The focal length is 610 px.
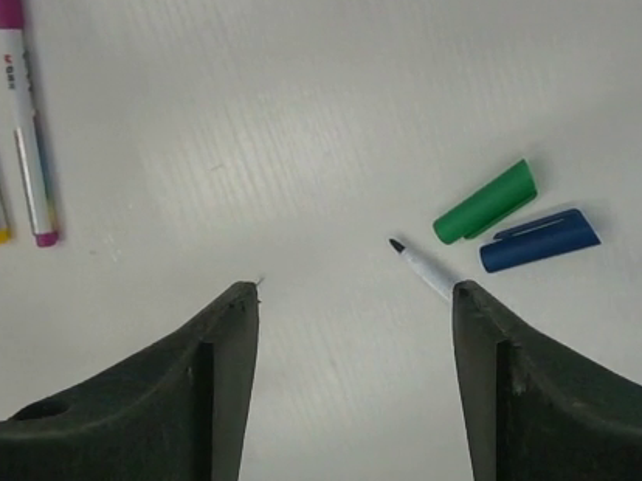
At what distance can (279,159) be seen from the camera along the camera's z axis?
0.819 feet

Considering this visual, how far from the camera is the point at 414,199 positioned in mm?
234

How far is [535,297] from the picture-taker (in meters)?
0.228

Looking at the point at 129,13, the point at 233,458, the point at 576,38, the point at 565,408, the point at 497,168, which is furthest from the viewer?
the point at 129,13

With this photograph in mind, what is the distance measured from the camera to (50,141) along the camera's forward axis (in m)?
0.287

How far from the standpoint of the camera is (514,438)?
0.293 ft

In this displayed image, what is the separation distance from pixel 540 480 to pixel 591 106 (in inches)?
6.35

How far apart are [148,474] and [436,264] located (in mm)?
179

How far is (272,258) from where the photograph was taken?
0.264 meters

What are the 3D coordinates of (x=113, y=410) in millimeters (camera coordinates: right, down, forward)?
(-25, 20, 75)

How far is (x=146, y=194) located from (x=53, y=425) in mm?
220

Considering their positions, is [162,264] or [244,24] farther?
[162,264]

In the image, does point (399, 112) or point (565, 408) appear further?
point (399, 112)

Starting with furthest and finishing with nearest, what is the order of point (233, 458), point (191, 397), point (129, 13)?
1. point (129, 13)
2. point (233, 458)
3. point (191, 397)

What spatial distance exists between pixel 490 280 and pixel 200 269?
128 millimetres

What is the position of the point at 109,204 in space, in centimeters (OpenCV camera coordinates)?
(-9.7, -1.7, 28.6)

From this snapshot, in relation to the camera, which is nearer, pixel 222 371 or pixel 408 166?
pixel 222 371

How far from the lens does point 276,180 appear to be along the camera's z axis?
253mm

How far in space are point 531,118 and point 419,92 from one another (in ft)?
0.135

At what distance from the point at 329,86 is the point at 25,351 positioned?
0.224 m

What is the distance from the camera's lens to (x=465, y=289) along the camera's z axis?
0.443 feet

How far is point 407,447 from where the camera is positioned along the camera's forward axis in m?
0.269

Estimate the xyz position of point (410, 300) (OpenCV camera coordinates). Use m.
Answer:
(0.037, 0.024, 0.247)
